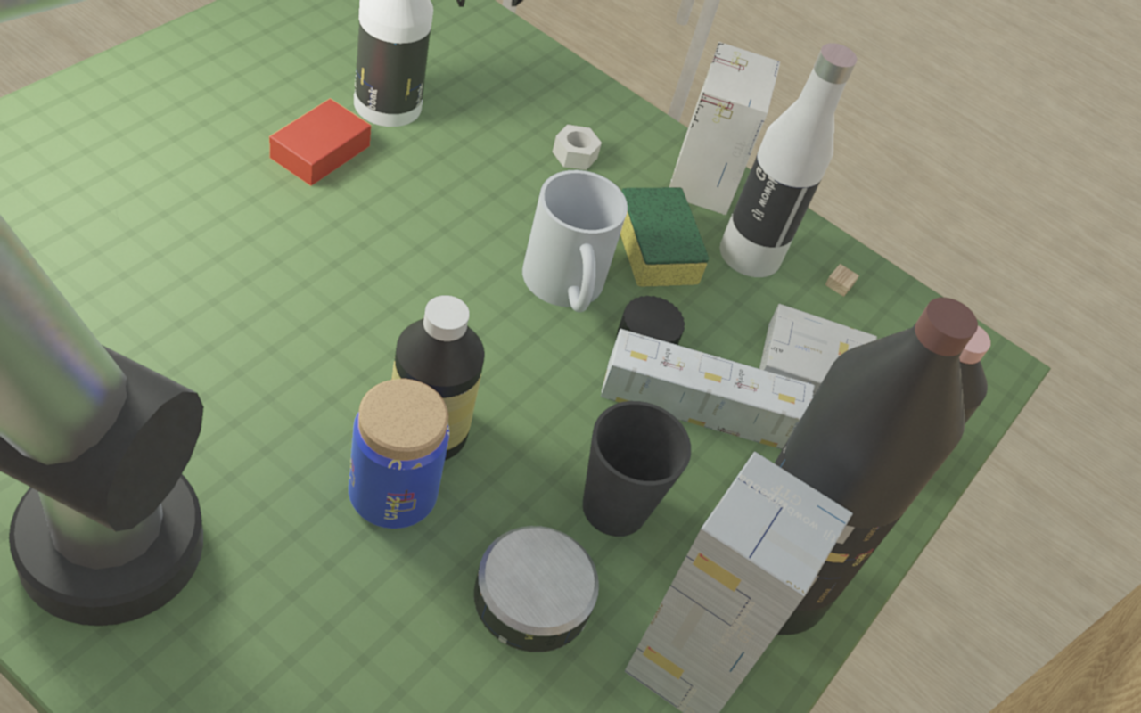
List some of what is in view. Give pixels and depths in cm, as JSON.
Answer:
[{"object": "sponge", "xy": [662, 237], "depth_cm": 105.7}, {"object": "box", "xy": [319, 142], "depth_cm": 106.2}]

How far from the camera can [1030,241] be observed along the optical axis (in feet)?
8.18

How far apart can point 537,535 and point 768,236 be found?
37.7 cm

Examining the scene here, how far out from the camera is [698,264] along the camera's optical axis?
1.05 meters

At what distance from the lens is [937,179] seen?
2565 millimetres

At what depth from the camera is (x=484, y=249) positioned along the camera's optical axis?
1.06 metres

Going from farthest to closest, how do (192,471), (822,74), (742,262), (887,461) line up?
(742,262) → (822,74) → (192,471) → (887,461)

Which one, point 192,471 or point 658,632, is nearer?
point 658,632

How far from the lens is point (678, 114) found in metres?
2.47

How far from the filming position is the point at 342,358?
37.41 inches

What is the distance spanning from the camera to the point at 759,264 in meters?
1.09

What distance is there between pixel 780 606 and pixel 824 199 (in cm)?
187.8

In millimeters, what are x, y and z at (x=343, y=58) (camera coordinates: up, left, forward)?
(298, 227, 1182)

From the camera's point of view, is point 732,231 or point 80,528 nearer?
point 80,528

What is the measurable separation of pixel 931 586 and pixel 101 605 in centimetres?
146.0

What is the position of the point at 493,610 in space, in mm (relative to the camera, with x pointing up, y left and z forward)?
(-172, 52, 803)

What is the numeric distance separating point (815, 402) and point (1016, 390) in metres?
0.42

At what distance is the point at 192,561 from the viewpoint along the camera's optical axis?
79.4 cm
